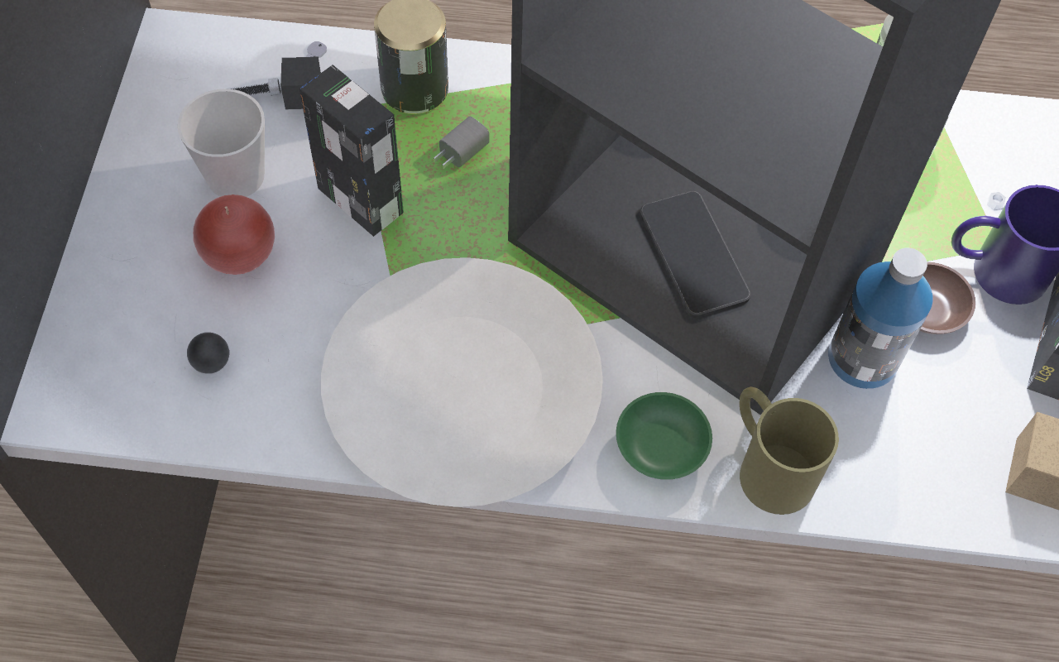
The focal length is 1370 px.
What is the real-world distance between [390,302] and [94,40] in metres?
0.417

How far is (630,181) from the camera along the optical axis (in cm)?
143.1

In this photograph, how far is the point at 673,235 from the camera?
4.554 ft

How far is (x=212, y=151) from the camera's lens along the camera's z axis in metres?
1.428

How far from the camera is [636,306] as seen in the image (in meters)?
1.354

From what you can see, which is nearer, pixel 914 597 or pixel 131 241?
pixel 131 241

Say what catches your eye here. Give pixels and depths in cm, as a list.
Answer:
- plug [463, 142]: 143.0 cm
- mug [790, 444]: 128.4 cm

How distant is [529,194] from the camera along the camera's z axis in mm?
1344

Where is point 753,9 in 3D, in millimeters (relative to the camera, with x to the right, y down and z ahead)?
(196, -281, 1194)

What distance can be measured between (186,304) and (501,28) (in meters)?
1.374

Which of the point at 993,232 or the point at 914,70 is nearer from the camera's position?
the point at 914,70

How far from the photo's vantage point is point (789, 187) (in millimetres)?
1099

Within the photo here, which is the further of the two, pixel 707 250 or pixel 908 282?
pixel 707 250

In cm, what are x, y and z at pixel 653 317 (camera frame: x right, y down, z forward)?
(12.2, -1.3, 134.9)

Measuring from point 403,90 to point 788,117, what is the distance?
47.4cm

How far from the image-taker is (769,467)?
1.193 m

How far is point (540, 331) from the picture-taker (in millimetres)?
1340

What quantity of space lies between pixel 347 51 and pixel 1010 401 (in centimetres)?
79.6
